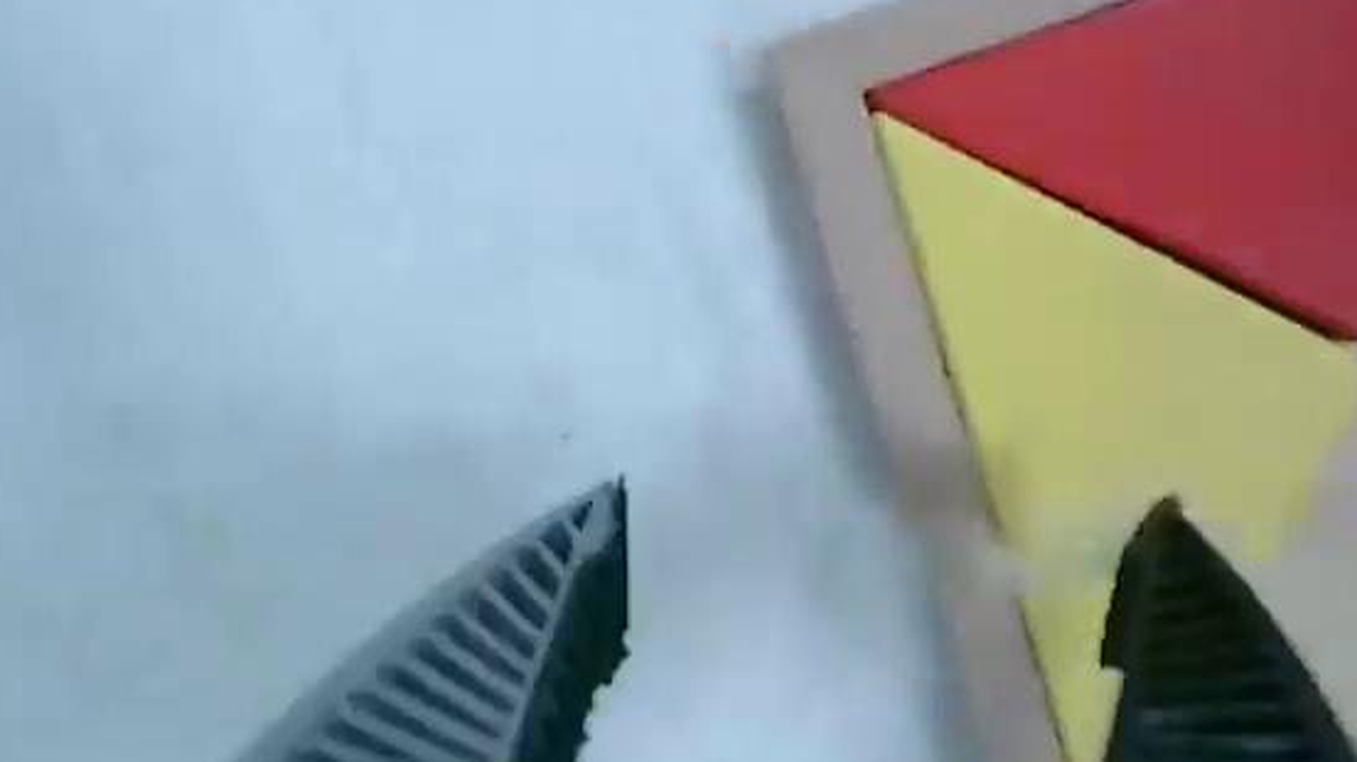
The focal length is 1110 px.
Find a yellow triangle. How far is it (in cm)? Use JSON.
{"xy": [1112, 374], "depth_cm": 13.4}
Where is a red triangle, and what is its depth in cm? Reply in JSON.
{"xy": [1235, 104], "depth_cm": 13.1}
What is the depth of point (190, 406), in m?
0.16
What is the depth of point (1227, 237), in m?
0.13
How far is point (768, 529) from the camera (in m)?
0.15
